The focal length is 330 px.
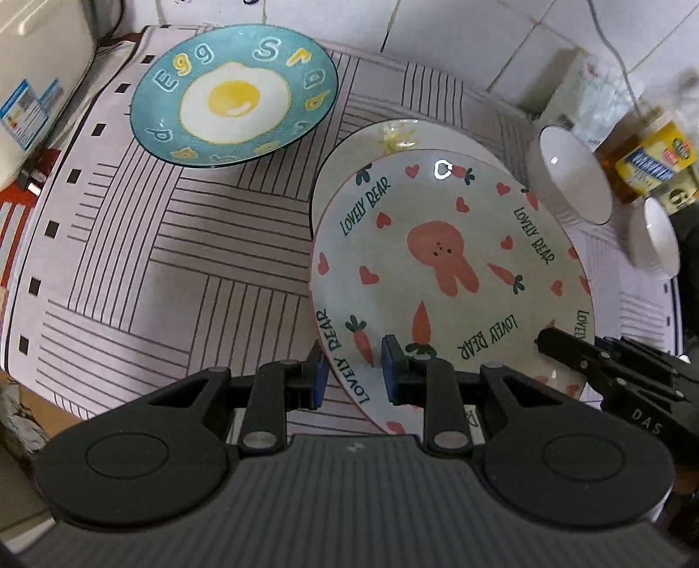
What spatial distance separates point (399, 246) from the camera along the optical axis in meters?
0.195

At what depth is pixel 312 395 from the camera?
9.4cm

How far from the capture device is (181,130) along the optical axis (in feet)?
0.833

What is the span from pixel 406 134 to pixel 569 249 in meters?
0.168

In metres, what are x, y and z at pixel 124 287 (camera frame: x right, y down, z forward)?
(-0.183, 0.014, 0.215)

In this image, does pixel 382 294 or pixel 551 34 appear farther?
pixel 551 34

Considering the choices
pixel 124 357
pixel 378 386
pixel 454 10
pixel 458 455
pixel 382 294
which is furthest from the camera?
pixel 454 10

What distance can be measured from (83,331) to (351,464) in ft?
0.868

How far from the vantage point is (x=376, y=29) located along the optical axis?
310 mm

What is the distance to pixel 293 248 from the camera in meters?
0.251

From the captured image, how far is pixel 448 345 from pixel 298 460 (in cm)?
14.1

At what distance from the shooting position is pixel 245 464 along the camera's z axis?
53 mm

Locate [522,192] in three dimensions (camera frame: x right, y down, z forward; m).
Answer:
(0.123, -0.056, 0.209)

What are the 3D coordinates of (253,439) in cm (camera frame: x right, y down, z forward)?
(-2.1, 3.6, 6.0)

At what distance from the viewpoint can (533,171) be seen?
281 millimetres

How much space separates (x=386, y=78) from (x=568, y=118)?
234 millimetres

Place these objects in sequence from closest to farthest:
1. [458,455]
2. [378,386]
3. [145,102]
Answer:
[458,455] < [378,386] < [145,102]

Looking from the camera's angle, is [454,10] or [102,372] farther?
[454,10]

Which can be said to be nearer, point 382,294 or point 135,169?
point 382,294

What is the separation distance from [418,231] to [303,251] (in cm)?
9.5

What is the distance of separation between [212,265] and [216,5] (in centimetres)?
33.0

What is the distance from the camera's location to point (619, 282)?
0.324 metres

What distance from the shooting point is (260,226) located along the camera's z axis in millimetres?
251
